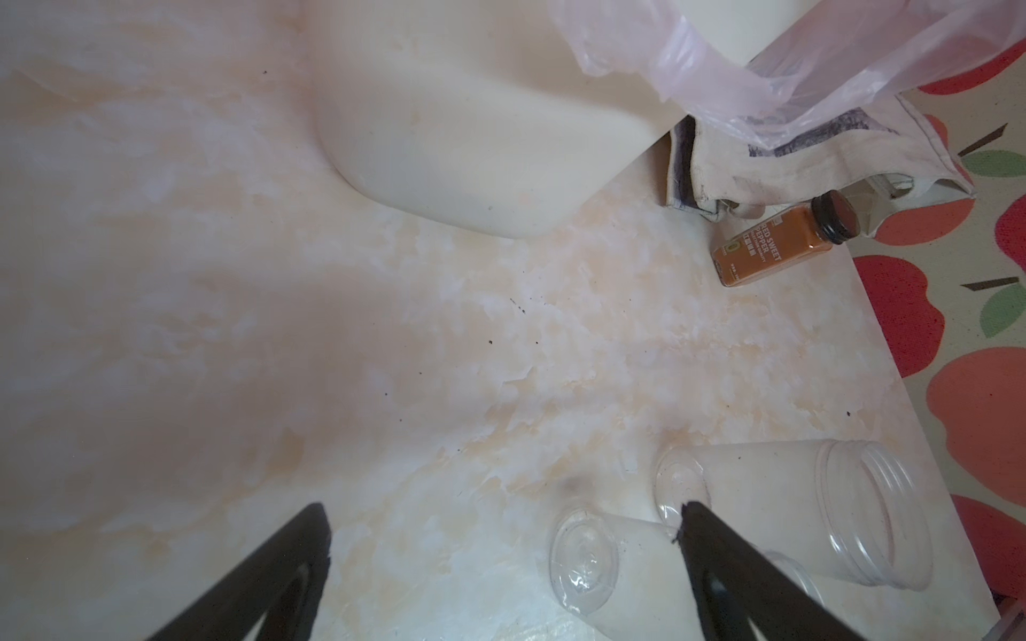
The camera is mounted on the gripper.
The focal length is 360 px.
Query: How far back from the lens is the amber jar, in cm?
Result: 30.3 cm
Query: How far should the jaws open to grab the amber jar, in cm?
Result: 4.3 cm
